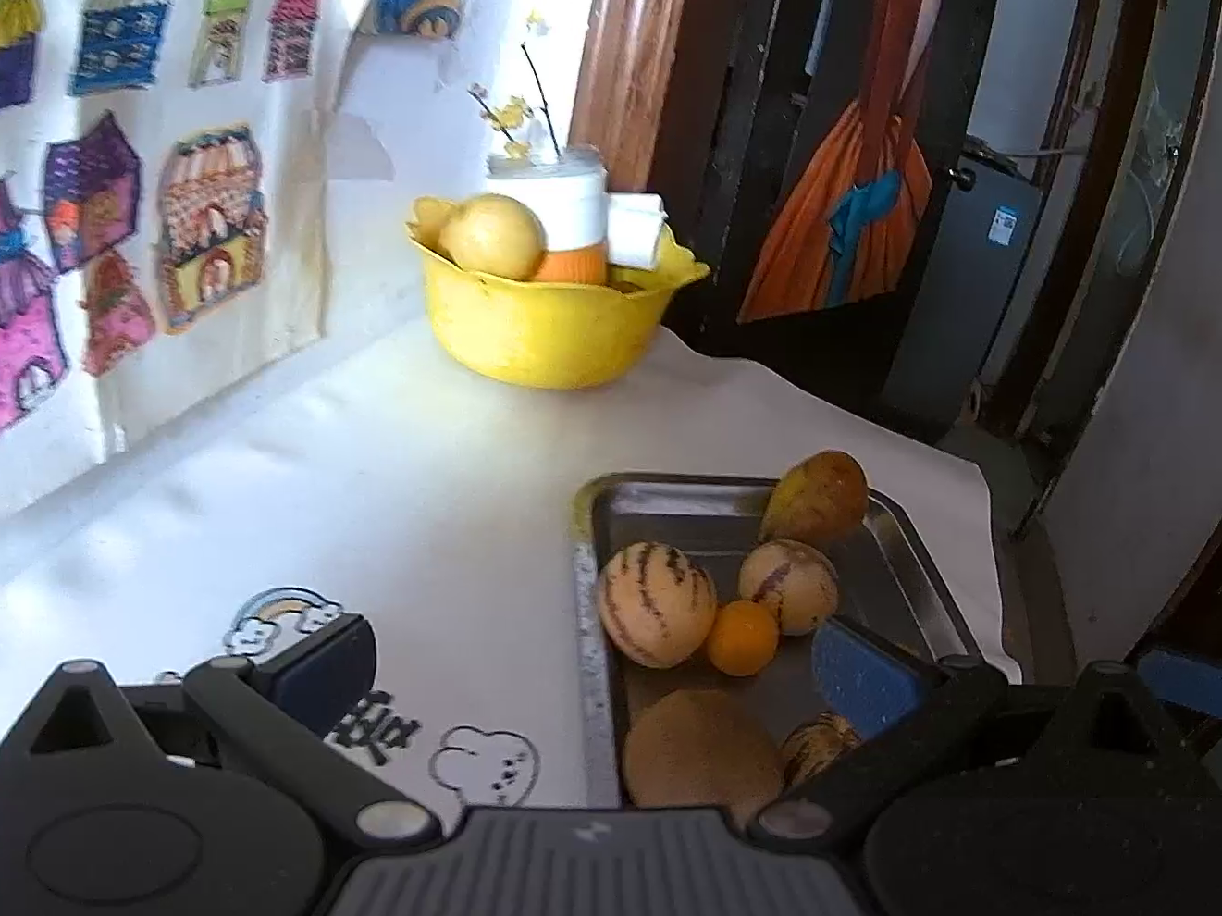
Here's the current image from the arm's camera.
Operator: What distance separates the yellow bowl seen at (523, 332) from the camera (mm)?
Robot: roughly 430 mm
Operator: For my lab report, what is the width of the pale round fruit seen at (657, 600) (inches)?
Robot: roughly 2.1 in
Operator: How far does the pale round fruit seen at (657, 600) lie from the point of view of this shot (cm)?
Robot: roughly 28.1 cm
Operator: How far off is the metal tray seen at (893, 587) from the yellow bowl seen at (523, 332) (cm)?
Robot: roughly 27.4 cm
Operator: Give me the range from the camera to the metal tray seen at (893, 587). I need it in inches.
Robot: roughly 14.2 in
